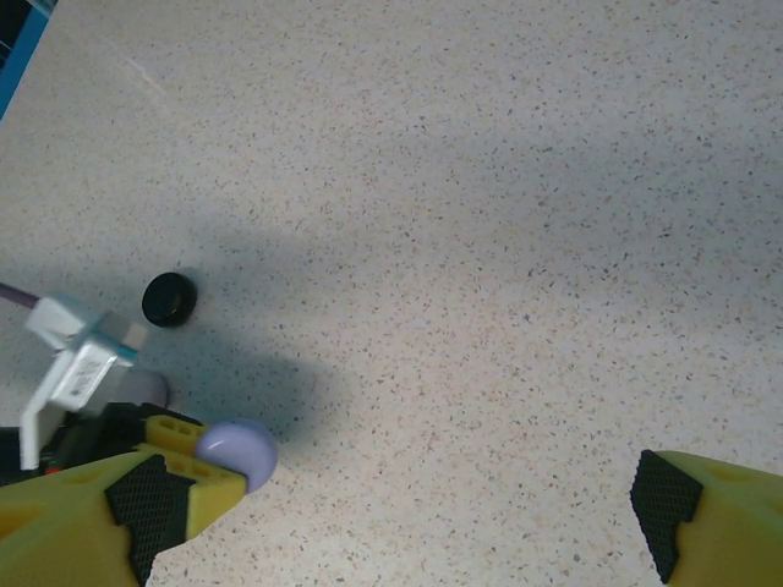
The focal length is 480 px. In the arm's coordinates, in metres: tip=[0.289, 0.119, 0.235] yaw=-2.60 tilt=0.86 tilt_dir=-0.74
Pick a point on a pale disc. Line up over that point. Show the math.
Pale disc: at (152, 389)
Where the gripper would land: (518, 475)
Error right in the picture ≈ -0.285 m
Error up in the picture ≈ 0.068 m
Picture right, in the arm's axes = (cos(yaw), sin(yaw)) = (cos(-2.60), sin(-2.60)) = (-0.857, -0.516)
Picture up, in the arm's axes = (-sin(yaw), cos(yaw)) = (0.516, -0.857)
Move = error right × picture right + error up × picture up = -0.285 × (-0.857, -0.516) + 0.068 × (0.516, -0.857) = (0.279, 0.089) m
Target = tip + move = (0.289, 0.119) + (0.279, 0.089) = (0.568, 0.208) m
Distance to move = √(0.279² + 0.089²) = 0.293 m
Lined up already (within 0.02 m)? 0.293 ≥ 0.02, so no
